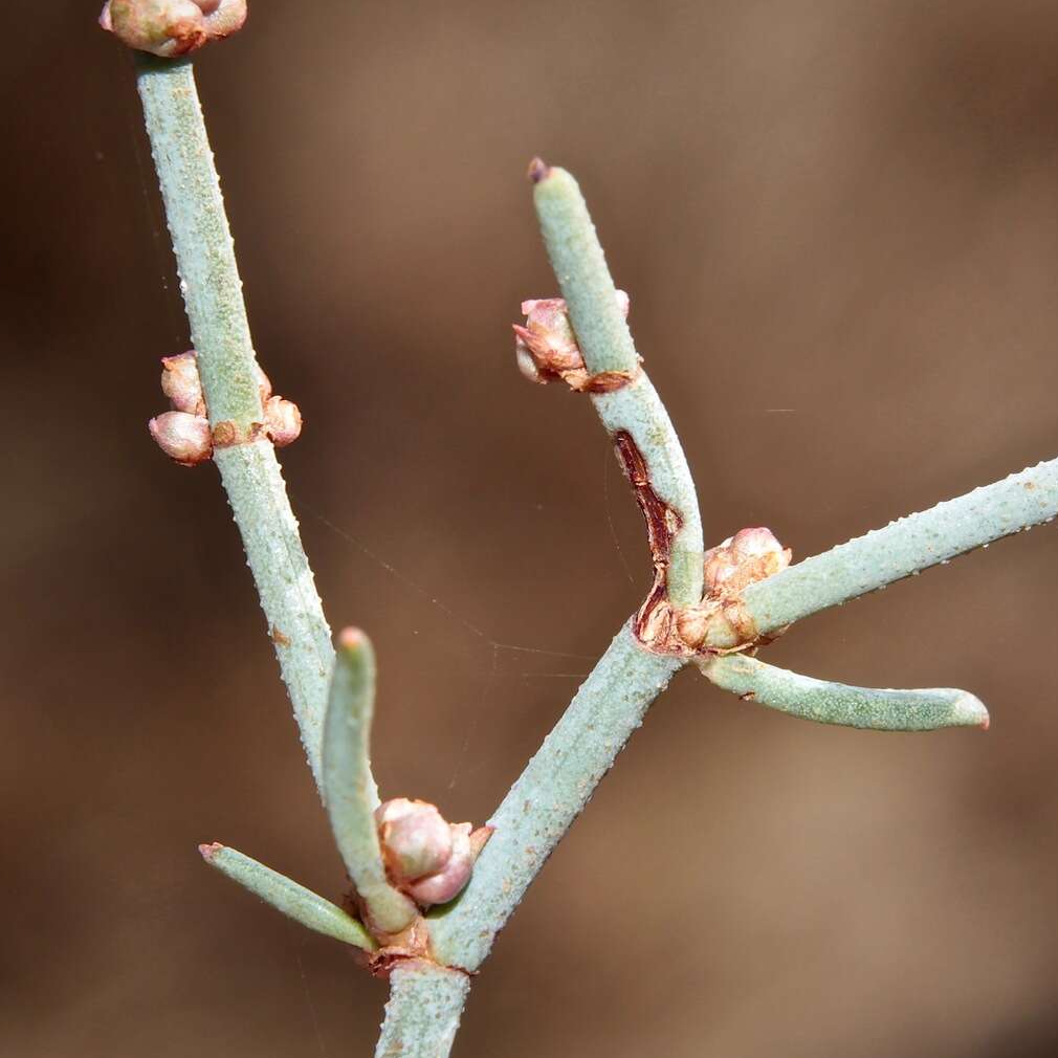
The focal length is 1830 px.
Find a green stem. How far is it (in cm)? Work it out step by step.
Location: (629, 399)
Edges: (543, 162), (697, 600)
Apparent size = sqrt((697 - 543)^2 + (600 - 162)^2) = 464 px
Actual size: about 1.3 cm
Depth = focal length * actual size / apparent size = 1830 * 1.3 / 464 = 5.1 cm
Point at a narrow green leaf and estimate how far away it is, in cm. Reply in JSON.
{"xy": [358, 783], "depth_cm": 5.0}
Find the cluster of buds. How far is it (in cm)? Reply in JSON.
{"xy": [195, 414], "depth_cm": 6.0}
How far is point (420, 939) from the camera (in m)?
0.06
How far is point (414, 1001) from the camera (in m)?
0.06
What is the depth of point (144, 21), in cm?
5.2
